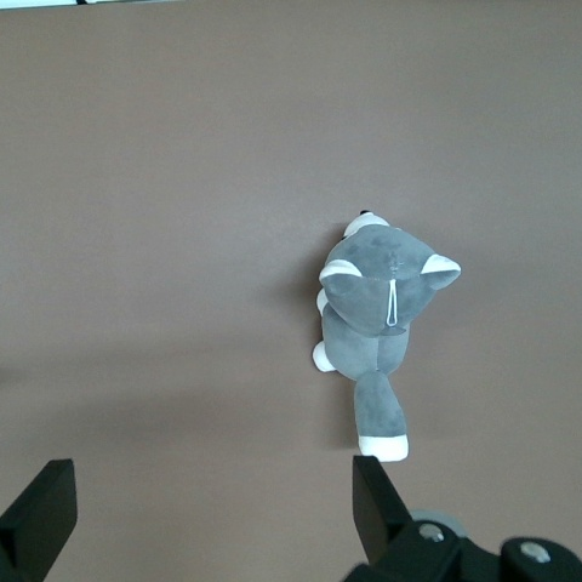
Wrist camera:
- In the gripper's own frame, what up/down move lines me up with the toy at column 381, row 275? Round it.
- It's 0.04 m up.
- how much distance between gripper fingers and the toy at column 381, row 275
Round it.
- Looks like 0.33 m.
